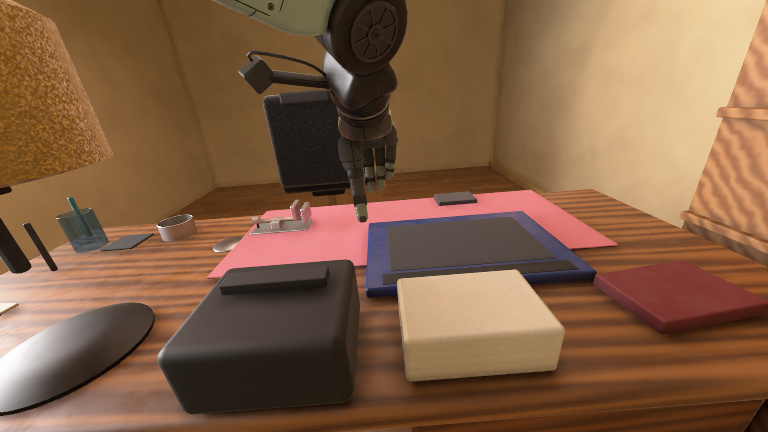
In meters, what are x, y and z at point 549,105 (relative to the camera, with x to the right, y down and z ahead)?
(1.658, -1.107, 2.887)

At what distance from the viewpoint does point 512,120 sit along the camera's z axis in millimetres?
3701

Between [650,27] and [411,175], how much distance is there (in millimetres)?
2855

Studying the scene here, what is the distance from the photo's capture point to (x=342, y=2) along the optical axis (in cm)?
20.1

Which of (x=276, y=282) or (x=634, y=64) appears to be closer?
(x=276, y=282)

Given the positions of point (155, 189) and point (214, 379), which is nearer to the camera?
point (214, 379)

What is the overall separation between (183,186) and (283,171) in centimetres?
246.8

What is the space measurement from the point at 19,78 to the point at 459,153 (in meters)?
4.399

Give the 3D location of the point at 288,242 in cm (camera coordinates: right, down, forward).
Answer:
(-30.4, 8.4, 91.8)

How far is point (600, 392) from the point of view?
425 millimetres

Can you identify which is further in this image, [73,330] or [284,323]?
[73,330]

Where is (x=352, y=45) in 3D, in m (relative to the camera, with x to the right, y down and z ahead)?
(-0.024, -0.132, 0.224)

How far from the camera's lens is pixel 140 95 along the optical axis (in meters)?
3.163

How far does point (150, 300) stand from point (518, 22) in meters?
4.203

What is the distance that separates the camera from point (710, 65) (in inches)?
58.41

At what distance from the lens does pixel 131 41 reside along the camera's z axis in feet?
10.176

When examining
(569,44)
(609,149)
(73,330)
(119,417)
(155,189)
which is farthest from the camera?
(155,189)

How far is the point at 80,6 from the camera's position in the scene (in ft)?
8.470

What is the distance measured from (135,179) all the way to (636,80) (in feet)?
14.567

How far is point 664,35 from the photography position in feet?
5.588

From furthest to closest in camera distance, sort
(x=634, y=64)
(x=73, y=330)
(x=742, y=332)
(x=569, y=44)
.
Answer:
(x=569, y=44)
(x=634, y=64)
(x=73, y=330)
(x=742, y=332)

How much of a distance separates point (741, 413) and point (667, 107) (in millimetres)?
1801

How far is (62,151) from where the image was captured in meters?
0.417
